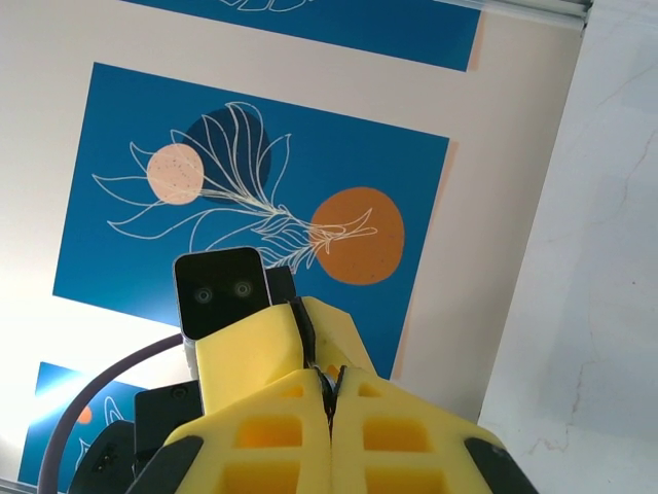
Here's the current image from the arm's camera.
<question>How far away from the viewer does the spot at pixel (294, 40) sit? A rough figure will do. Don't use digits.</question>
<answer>Sixty-six centimetres.</answer>
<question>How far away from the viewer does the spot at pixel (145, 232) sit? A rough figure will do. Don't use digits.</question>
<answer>Sixty-nine centimetres.</answer>
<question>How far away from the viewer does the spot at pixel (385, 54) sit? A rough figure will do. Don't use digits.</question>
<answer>Sixty-five centimetres.</answer>
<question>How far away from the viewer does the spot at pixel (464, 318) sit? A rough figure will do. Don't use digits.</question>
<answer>Sixty-six centimetres.</answer>
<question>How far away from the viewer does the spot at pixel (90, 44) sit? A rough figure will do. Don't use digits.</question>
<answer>Sixty-eight centimetres.</answer>
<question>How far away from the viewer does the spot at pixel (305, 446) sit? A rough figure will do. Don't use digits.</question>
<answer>Six centimetres.</answer>
